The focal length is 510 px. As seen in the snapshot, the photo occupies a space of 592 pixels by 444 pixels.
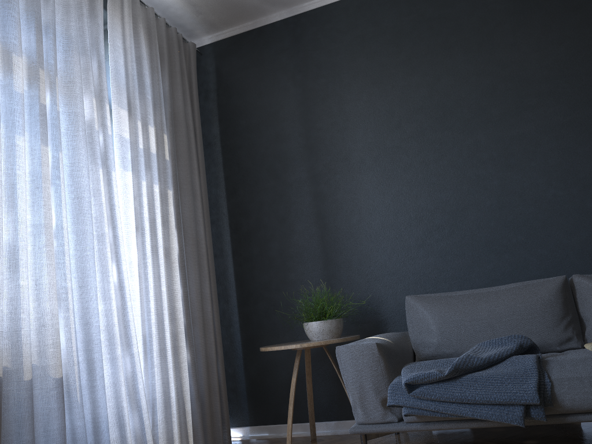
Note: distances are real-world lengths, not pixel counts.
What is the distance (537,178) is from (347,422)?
75.2 inches

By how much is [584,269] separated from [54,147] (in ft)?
9.32

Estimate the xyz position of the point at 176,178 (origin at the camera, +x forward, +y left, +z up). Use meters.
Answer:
(3.11, 0.73, 0.31)

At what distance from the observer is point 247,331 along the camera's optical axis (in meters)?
3.58

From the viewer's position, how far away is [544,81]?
10.3 feet

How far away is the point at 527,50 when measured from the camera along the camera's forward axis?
3188 mm

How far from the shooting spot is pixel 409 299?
292 cm

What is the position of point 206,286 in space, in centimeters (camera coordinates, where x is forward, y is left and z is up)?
(322, 57, -35)

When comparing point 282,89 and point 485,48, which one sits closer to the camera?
point 485,48

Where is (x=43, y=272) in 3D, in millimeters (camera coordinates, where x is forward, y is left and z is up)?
(2042, 1007, -167)

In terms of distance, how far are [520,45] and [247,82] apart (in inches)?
74.1

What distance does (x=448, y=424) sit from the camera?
7.18ft

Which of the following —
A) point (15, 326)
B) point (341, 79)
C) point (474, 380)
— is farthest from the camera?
point (341, 79)

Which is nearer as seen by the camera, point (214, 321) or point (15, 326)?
point (15, 326)

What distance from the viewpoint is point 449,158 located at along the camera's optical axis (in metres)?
3.26

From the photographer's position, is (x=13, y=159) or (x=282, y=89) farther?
(x=282, y=89)

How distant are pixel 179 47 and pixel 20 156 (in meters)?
1.78

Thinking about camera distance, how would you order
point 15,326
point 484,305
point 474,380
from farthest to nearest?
point 484,305, point 474,380, point 15,326

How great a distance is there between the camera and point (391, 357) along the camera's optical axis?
2477mm

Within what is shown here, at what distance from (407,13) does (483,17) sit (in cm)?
49

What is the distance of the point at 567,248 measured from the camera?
2.97 m

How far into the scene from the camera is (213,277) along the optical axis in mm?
3330

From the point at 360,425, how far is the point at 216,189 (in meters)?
2.10
